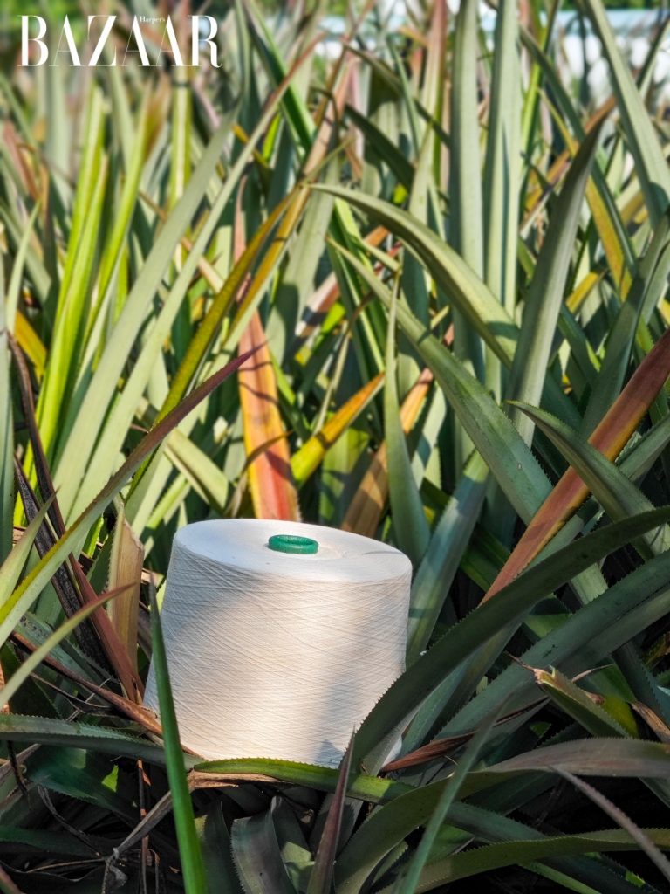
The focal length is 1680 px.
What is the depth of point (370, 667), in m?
1.263
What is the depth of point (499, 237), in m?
1.622
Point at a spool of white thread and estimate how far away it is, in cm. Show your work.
Pixel: (279, 638)
Edges: (148, 706), (411, 568)
Size in pixels = √((411 - 148)² + (706 - 568)²) = 297 px
True size ≈ 22.0 cm
Depth = focal length · true size / size in pixels = 1680 · 22.0 / 297 = 124.4 cm
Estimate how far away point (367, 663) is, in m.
1.262
